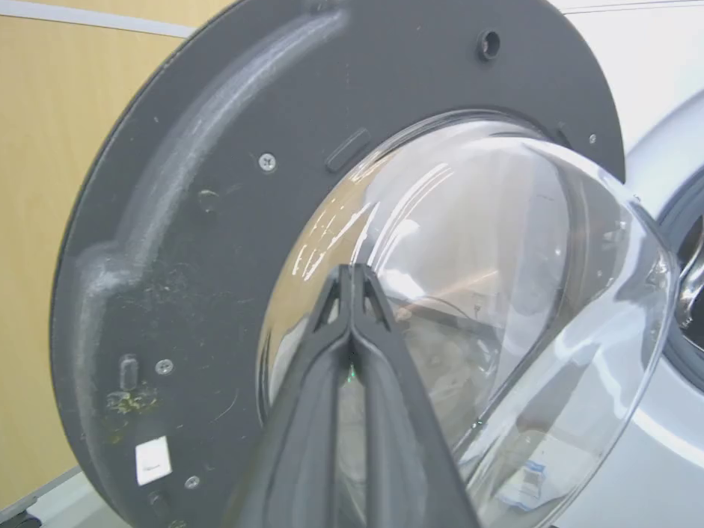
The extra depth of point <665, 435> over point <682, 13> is 12.6 cm.
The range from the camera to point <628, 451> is 45.4 cm.
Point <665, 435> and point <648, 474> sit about 6.5 cm from each other.
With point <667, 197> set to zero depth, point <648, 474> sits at 8.5 cm.
